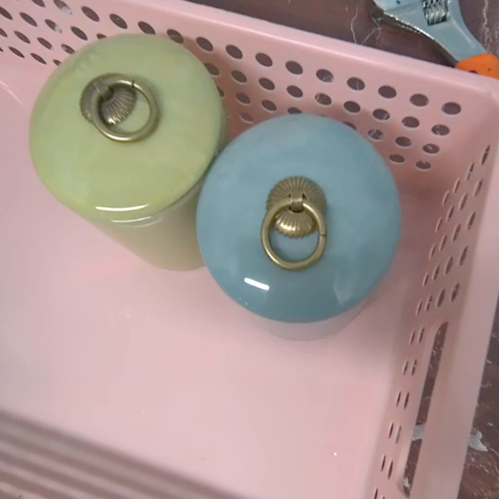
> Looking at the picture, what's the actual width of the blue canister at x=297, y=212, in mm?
78mm
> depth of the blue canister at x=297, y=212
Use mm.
150mm
